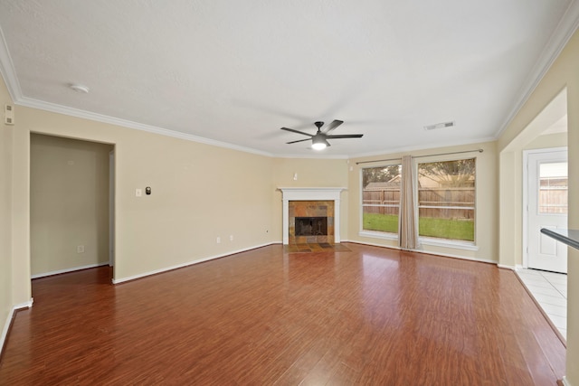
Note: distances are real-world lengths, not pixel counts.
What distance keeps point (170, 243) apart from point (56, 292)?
58.4 inches

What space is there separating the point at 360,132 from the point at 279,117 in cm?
167

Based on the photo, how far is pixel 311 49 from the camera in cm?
175

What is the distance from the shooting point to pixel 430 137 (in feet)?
14.4

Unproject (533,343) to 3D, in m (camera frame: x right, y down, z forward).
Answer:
(2.23, 1.37, 2.03)

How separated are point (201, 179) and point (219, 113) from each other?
175cm

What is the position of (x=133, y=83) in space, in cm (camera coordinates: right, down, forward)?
(-160, -112, 228)

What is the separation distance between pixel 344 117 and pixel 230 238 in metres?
3.45

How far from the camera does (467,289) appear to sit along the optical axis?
3.15 metres

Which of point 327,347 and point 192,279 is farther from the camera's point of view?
point 192,279

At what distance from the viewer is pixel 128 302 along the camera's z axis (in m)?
2.77

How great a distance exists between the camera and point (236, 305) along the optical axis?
2703 millimetres

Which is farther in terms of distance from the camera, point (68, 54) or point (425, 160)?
point (425, 160)

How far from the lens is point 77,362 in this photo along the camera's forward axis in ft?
5.88

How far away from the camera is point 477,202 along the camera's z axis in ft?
14.7

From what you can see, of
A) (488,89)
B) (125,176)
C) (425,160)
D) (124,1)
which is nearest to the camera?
(124,1)

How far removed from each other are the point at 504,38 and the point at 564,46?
1.40 ft

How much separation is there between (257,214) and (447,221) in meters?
4.38

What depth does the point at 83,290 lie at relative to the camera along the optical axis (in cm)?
312

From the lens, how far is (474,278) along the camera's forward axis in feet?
11.6

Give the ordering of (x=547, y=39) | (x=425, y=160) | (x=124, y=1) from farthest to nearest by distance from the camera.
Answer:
(x=425, y=160), (x=547, y=39), (x=124, y=1)

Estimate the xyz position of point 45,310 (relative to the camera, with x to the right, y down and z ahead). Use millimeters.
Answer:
(-2821, 1361, 2570)

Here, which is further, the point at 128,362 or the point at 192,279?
the point at 192,279
